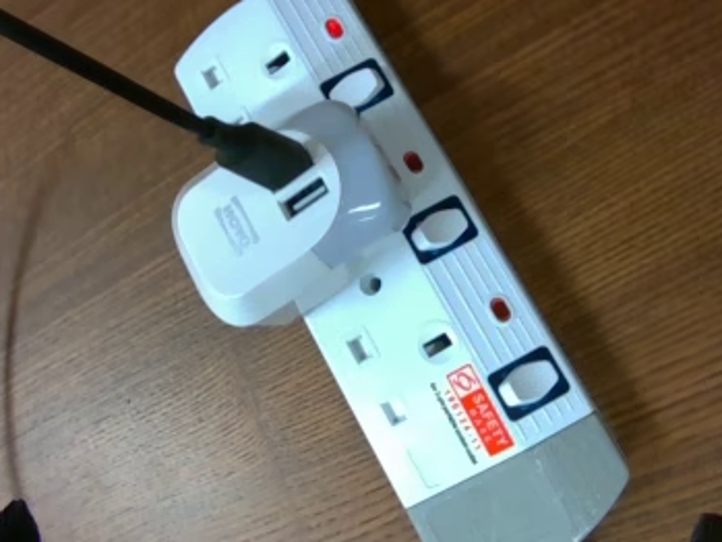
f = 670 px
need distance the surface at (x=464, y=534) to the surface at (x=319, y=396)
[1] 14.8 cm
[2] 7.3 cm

2

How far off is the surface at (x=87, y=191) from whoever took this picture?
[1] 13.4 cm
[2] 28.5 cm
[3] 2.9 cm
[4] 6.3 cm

2

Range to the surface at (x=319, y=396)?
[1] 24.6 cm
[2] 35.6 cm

1

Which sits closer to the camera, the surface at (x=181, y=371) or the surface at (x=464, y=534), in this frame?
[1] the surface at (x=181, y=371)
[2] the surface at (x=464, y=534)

2

